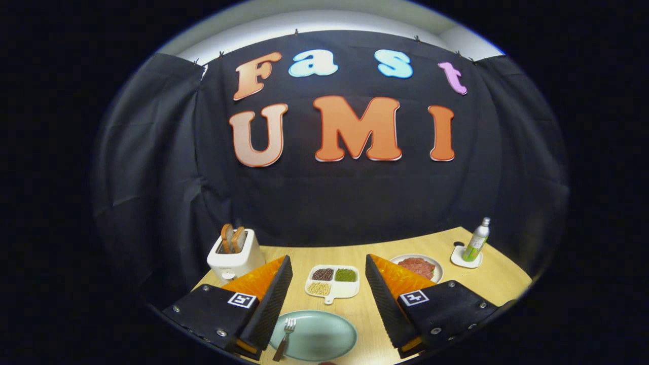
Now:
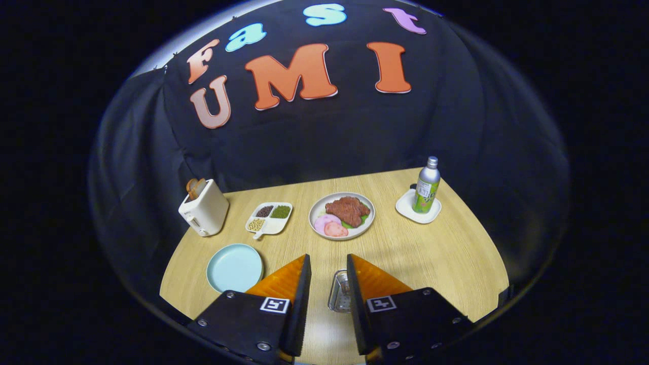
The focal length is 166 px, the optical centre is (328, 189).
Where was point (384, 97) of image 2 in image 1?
[434, 164]
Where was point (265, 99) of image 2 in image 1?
[329, 149]
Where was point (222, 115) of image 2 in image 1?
[268, 153]
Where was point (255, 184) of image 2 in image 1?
[286, 239]
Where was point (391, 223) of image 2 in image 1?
[451, 273]
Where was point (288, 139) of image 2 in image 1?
[342, 197]
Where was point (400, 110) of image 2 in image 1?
[444, 176]
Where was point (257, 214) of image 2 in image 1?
[314, 276]
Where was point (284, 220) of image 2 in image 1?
[354, 283]
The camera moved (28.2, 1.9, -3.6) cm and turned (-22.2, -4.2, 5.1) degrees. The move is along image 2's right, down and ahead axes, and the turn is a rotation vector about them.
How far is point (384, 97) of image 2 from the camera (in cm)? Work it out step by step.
In image 1: (434, 164)
Lens distortion: too large to triangulate
Estimated depth ~ 53.6 cm
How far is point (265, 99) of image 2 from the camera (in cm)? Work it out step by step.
In image 1: (329, 149)
Lens distortion: too large to triangulate
Estimated depth ~ 56.7 cm
